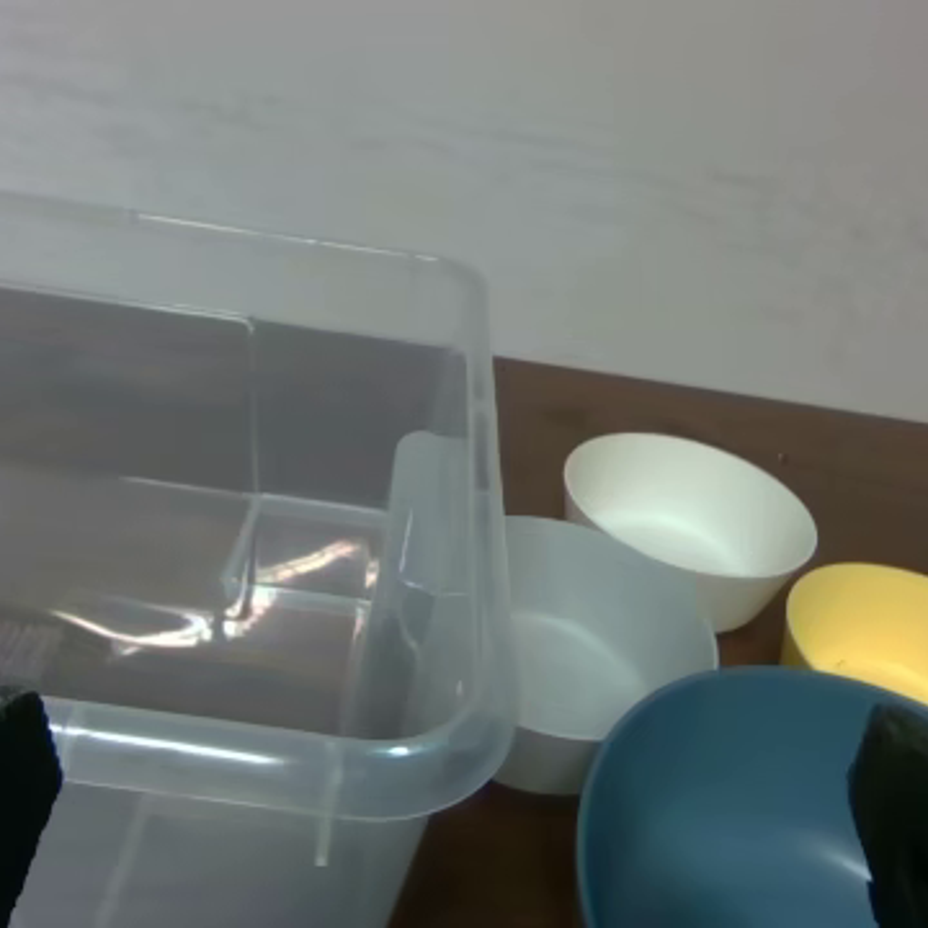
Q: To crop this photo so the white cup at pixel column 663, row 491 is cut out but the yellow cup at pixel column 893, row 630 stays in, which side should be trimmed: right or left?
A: left
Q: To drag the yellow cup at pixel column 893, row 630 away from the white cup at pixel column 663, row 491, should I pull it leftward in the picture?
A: no
